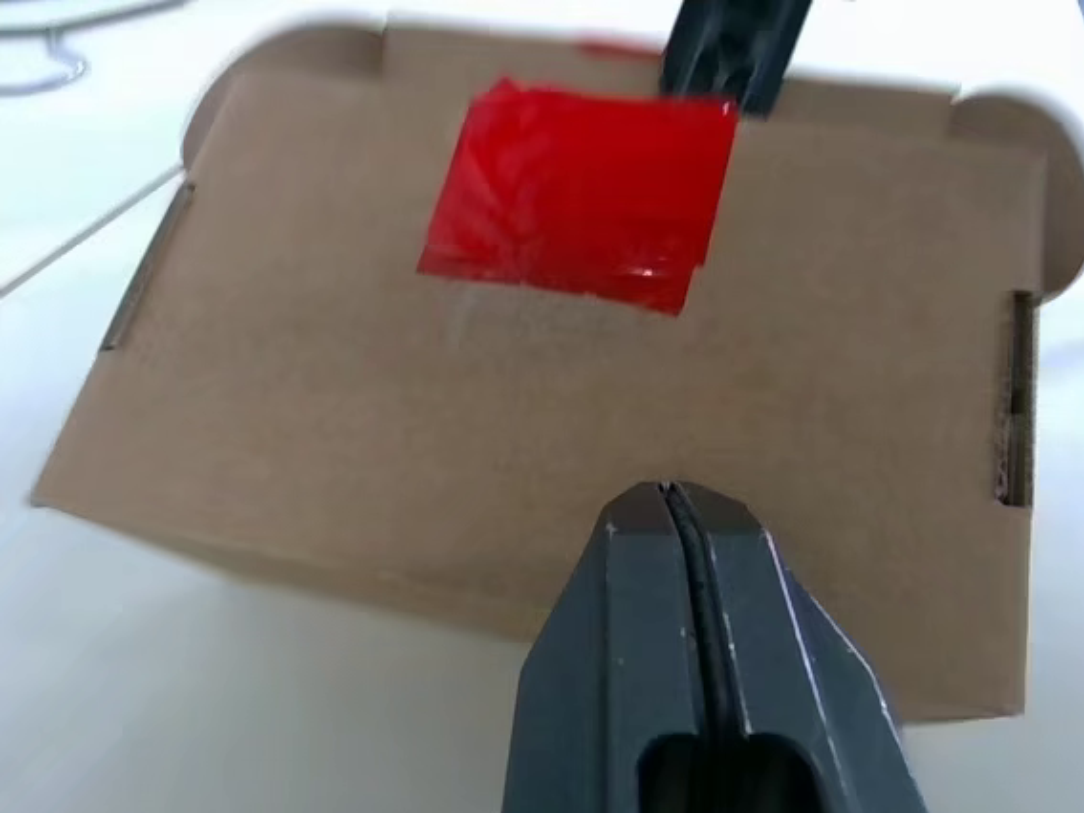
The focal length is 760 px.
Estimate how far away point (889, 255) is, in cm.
11.1
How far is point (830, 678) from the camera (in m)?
0.06
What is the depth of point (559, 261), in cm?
11.2
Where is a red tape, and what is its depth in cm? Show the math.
Location: (578, 192)
Edge pixels: (451, 167), (717, 211)
Apparent size = √((717 - 451)² + (211 - 167)²) = 270 px
Real size ≈ 4.3 cm
Distance = focal length · real size / apparent size = 760 · 4.3 / 270 = 12.1 cm
